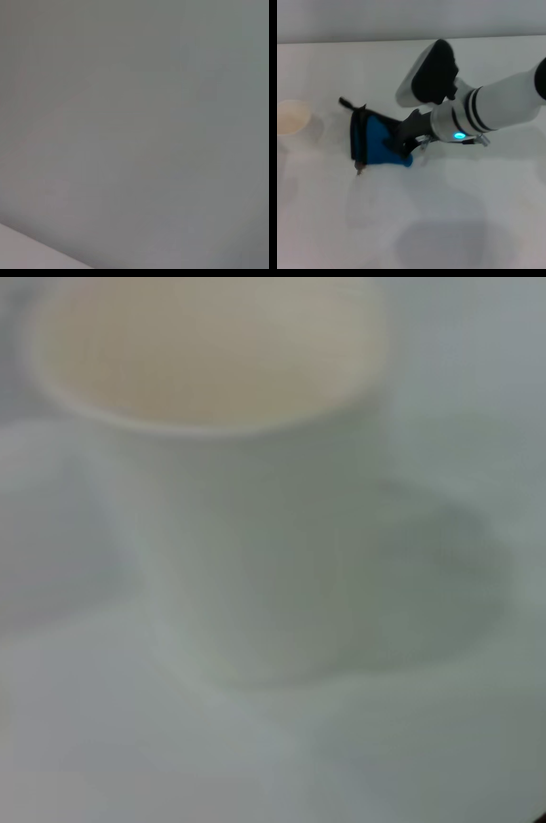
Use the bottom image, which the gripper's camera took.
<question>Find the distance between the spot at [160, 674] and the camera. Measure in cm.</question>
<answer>Roughly 28.0 cm.</answer>
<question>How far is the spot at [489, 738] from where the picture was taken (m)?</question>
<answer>Roughly 0.256 m.</answer>
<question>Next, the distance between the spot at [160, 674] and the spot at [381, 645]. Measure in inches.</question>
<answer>Roughly 2.1 in.</answer>
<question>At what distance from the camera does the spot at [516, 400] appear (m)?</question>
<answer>Roughly 0.346 m.</answer>
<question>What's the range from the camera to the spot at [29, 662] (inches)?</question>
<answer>Roughly 11.3 in.</answer>
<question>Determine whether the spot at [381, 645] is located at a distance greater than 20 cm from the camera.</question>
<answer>Yep.</answer>
